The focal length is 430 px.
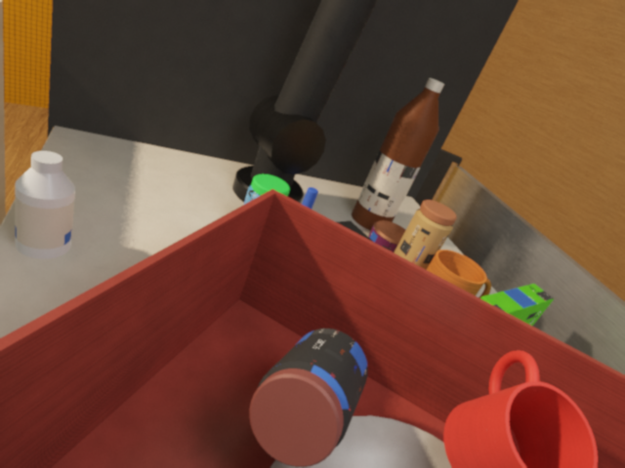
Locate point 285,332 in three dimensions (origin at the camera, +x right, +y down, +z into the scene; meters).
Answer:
(-0.035, 0.128, 0.555)

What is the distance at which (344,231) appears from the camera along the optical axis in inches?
18.95

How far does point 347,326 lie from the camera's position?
525 millimetres

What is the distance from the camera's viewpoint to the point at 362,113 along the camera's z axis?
975mm

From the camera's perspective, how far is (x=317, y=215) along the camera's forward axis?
487 mm

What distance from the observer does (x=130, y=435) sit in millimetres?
381

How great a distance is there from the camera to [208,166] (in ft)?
2.933

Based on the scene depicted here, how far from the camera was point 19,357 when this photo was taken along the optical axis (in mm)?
244

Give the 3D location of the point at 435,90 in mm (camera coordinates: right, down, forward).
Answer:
(223, -262, 782)

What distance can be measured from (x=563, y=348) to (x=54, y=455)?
0.468 metres

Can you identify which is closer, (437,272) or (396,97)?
(437,272)

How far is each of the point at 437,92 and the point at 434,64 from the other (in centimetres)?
21.0

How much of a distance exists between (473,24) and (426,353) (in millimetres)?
761

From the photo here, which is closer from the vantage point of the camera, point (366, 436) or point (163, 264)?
point (163, 264)

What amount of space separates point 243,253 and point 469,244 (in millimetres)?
744

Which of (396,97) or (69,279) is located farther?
(396,97)

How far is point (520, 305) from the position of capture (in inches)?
25.30
